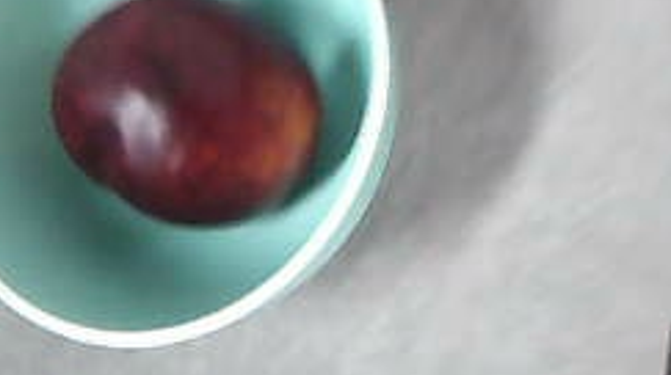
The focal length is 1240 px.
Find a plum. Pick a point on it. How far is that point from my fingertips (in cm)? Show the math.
Where the fingertips would meet: pixel (294, 361), depth ≈ 12.3 cm
Plum: pixel (186, 108), depth ≈ 28.6 cm
Ahead = object depth - fingertip depth = 28.6 - 12.3 = 16.3 cm
Right of the fingertips ≈ -2.4 cm
Down from the fingertips ≈ -1.9 cm
Distance = sqrt(ahead^2 + right^2 + down^2) = sqrt(16.3^2 + (-2.4)^2 + (-1.9)^2) = 16.6 cm
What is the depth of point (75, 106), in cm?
29.5
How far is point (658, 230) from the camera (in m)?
0.294
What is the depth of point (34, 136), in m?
0.335
